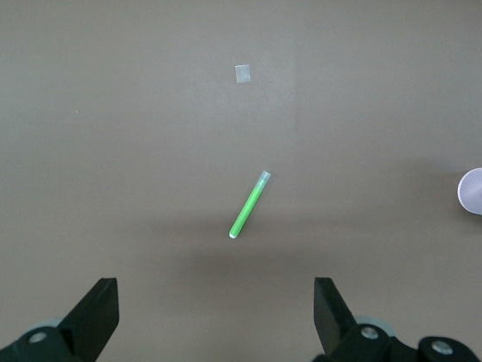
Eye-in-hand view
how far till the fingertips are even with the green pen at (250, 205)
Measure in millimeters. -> 412 millimeters.
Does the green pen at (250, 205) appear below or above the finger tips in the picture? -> Above.
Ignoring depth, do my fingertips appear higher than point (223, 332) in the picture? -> Yes.
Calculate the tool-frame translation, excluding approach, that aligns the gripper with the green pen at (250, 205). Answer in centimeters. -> Right: 3.2 centimeters, down: 5.3 centimeters.
